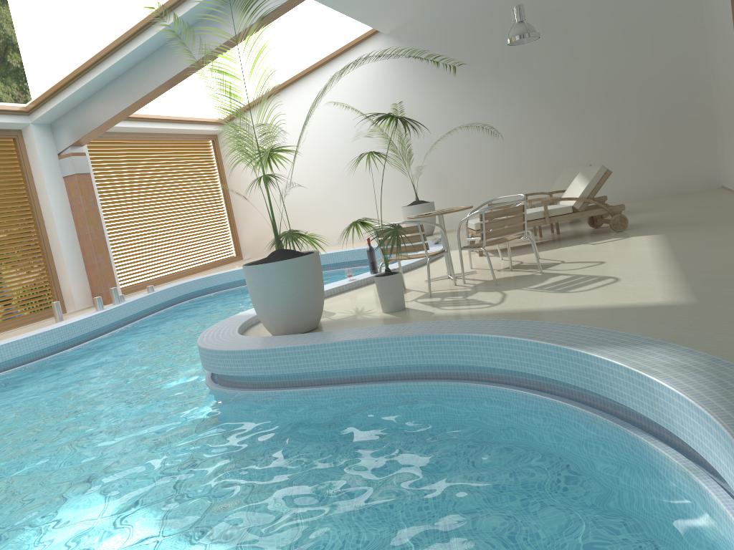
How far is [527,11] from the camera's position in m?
12.0

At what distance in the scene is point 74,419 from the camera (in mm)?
4943

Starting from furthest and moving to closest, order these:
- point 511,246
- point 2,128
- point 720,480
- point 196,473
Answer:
point 2,128 → point 511,246 → point 196,473 → point 720,480

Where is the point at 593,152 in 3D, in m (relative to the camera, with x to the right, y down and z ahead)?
(4.28, -2.31, 12.04)

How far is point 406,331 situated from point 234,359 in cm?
138

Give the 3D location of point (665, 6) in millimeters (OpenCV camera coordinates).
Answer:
(5241, -4725, 11159)

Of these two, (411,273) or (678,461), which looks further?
(411,273)

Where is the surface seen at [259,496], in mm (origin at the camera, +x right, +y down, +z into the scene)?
(-508, 1051, 3012)

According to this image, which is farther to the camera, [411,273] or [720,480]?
[411,273]

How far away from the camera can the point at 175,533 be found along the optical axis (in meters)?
2.80

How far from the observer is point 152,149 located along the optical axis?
13.2 metres

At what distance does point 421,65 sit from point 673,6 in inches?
182

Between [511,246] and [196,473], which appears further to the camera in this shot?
[511,246]

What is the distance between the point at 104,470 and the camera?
12.2 ft

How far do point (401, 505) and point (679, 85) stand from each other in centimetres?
1108

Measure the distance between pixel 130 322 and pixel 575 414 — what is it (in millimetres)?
8023

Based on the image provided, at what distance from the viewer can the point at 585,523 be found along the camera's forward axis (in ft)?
7.57

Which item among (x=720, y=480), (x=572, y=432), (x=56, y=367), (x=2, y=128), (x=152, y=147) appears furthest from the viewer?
(x=152, y=147)

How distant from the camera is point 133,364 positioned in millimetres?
6602

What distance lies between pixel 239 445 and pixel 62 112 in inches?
330

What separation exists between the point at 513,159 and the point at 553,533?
36.2 ft

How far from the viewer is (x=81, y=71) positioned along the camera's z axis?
9.29 m

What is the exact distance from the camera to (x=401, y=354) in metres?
4.28
